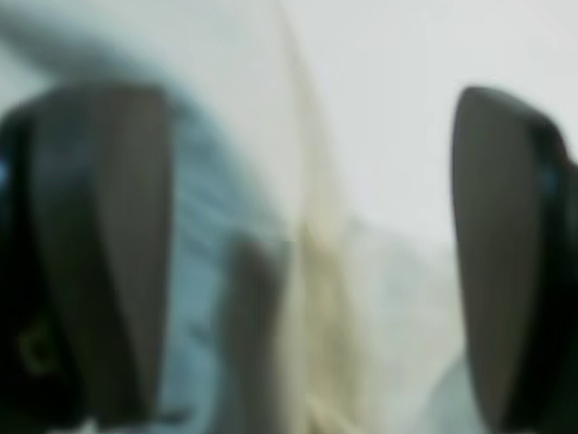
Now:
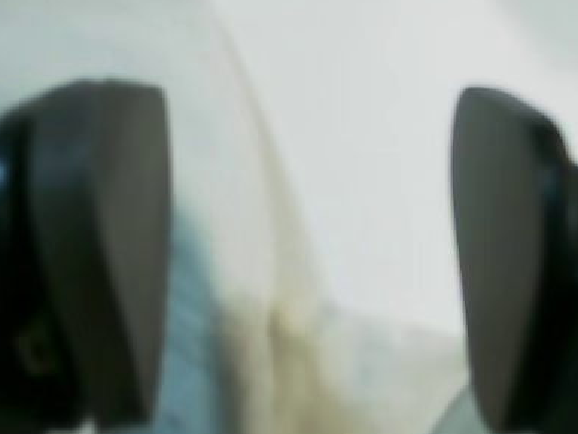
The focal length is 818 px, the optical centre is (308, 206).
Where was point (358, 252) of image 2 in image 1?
[387, 164]
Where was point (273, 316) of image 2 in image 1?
[300, 231]
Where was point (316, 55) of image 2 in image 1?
out of view
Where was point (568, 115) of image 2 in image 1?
out of view
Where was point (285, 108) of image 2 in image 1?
[312, 11]
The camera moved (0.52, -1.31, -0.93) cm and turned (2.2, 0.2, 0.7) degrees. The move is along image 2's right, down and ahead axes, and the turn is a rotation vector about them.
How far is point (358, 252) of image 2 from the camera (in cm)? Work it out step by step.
In image 1: (387, 164)
Lens distortion: small
With the camera's turn undone = (387, 164) rotated by (-2.2, -0.2, -0.7) degrees = (384, 195)
Shift in y = 195 - 252 = -57 px
Pixels from centre = 195 - 206 = -11 px
Depth = (focal length * move down - pixels from centre * move ahead) / shift = (818 * (-1.31) - (-11) * (-0.93)) / (-57) = (-1071.58 - 10.23) / (-57) = -1081.81 / (-57) = 19.0 cm
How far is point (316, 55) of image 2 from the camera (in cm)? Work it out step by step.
In image 1: out of view, so can't triangulate
Depth by eye ~ 19.7 cm
